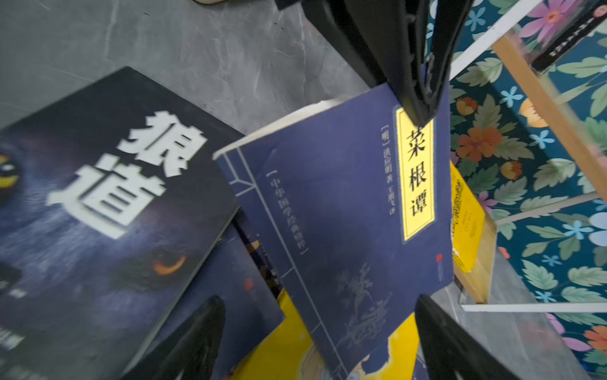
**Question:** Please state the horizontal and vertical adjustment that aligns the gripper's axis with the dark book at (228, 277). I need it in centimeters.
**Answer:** Go 6.6 centimeters to the left and 4.7 centimeters down.

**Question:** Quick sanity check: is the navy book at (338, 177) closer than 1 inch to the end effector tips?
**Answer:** No.

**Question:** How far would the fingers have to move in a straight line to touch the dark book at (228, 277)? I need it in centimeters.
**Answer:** 9.7 centimeters, roughly.

